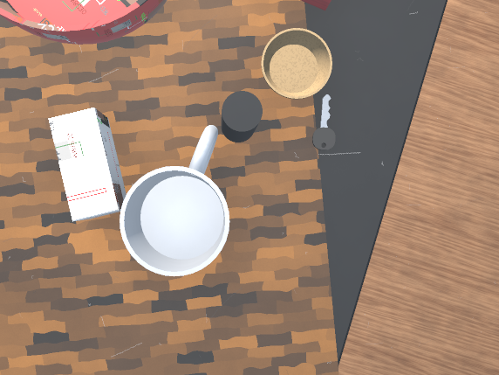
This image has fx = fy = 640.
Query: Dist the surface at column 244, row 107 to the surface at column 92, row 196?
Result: 12.7 cm
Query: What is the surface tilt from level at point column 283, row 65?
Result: 0°
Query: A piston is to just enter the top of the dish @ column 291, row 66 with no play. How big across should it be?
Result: 5.2 cm
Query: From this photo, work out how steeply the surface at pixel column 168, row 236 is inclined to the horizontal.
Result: 0°
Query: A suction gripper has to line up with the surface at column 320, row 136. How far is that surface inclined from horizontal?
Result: 0°
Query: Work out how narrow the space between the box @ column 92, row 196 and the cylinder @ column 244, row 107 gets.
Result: 8.8 cm
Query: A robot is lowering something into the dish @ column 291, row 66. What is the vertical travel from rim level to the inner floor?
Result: 2.0 cm
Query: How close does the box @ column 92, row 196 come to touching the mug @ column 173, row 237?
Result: 0.7 cm
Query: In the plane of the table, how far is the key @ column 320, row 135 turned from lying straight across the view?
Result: 85°
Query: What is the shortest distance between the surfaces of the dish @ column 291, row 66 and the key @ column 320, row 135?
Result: 1.0 cm
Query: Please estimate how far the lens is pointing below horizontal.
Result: 87°
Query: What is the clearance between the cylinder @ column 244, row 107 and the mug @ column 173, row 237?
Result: 0.5 cm
